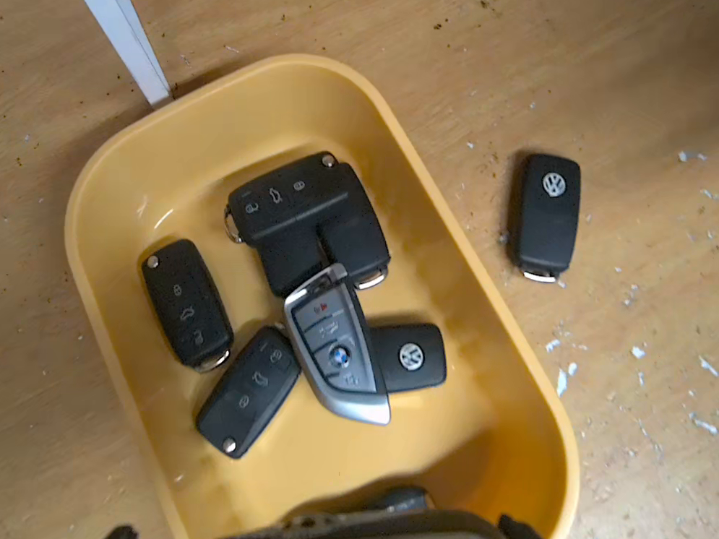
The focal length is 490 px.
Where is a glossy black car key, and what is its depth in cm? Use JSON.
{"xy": [545, 210], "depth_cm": 27.2}
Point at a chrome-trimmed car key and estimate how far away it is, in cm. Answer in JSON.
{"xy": [324, 316], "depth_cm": 24.9}
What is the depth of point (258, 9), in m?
0.323
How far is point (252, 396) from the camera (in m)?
0.252
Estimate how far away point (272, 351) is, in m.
0.257
